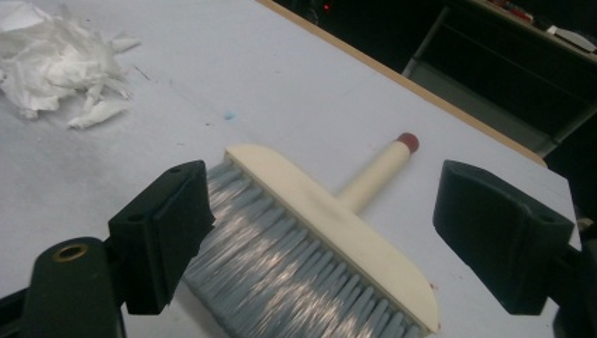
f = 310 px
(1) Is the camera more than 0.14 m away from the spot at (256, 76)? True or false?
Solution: true
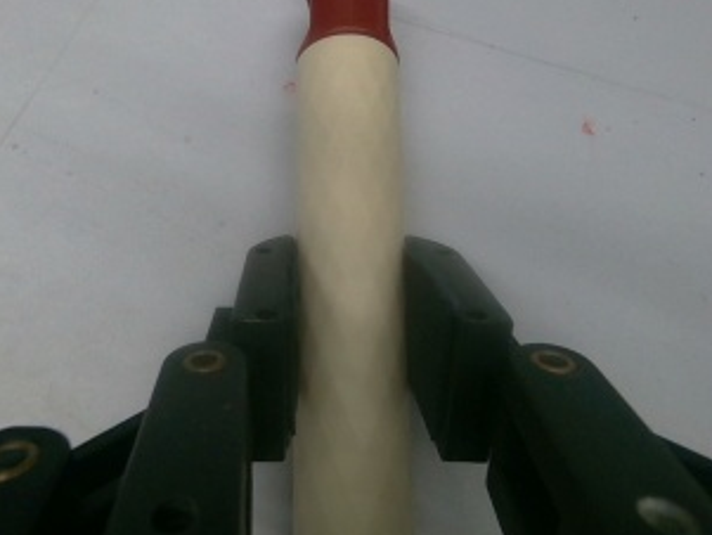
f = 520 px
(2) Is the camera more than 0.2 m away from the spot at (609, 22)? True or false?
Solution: false
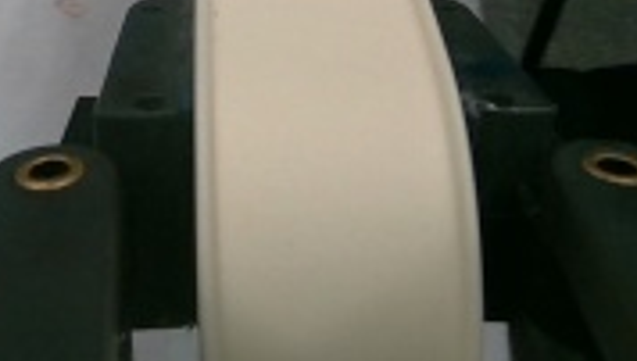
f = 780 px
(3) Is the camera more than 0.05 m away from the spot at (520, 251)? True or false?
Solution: true
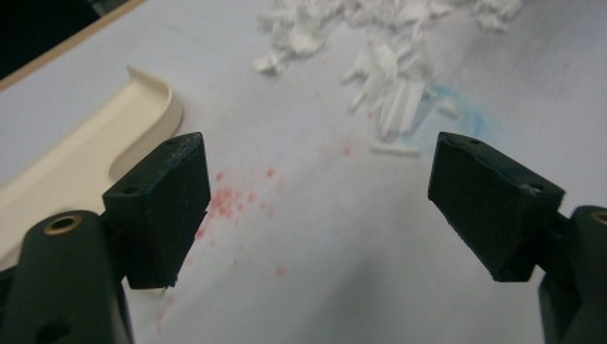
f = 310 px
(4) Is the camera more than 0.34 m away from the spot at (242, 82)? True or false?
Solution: false
